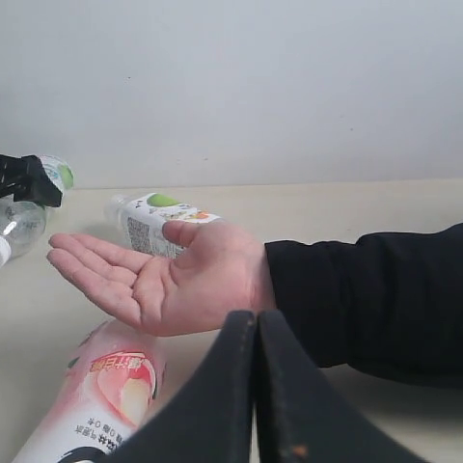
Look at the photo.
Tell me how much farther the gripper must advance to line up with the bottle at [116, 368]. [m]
Still 0.159 m.
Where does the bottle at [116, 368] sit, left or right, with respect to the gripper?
I'm going with left.
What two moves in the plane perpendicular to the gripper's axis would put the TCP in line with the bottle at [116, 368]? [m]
You'd move 0.087 m to the left and 0.133 m down.
